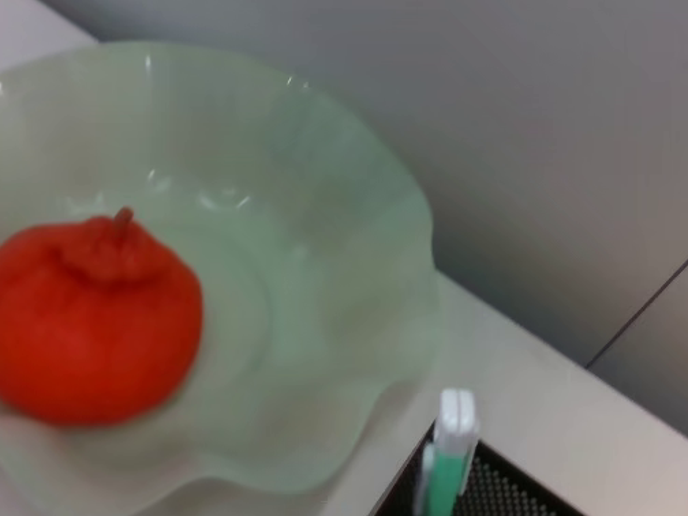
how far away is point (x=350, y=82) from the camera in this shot Approx. 40 centimeters.
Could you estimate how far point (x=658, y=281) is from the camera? Approx. 38 centimeters.
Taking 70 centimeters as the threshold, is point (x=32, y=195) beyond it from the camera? No.
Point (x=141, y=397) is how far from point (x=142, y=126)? Approx. 13 centimeters.
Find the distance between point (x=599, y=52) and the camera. Approx. 32 centimeters.
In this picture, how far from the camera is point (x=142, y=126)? Approx. 38 centimeters.
